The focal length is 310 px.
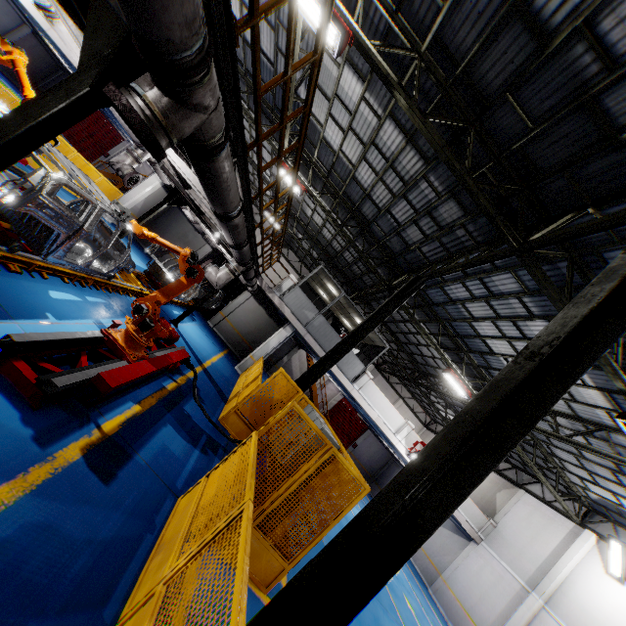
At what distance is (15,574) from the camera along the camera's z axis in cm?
240

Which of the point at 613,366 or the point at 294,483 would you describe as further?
the point at 613,366

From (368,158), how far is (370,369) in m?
21.9

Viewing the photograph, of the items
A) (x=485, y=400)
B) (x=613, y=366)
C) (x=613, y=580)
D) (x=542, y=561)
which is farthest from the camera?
(x=542, y=561)

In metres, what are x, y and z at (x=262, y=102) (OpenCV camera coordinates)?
(-2.26, -9.46, 14.05)

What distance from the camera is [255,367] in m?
14.5

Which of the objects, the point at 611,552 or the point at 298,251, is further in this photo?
the point at 298,251

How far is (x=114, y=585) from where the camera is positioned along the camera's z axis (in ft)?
9.80

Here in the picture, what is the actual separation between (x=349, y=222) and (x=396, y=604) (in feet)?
50.0

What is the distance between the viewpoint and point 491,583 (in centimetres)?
1603

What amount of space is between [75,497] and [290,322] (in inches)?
541

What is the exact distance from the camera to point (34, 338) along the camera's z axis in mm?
3924

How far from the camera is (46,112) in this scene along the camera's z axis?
2.38 m

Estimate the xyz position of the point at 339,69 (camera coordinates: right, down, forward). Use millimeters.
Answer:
(787, -7110, 9156)

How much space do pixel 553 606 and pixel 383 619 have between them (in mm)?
11136

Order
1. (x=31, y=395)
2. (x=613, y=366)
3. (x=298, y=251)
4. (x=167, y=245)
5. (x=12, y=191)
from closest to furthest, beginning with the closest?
(x=31, y=395)
(x=12, y=191)
(x=167, y=245)
(x=613, y=366)
(x=298, y=251)

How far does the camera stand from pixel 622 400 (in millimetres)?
9211

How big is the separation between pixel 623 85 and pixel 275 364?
86.6 feet

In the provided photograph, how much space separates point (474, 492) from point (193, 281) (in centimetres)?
2373

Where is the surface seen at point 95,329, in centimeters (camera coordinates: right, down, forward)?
(-446, 33, 641)

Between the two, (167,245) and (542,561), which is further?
(542,561)

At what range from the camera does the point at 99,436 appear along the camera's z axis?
4.25 meters

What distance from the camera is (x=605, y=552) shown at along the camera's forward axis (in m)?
14.0
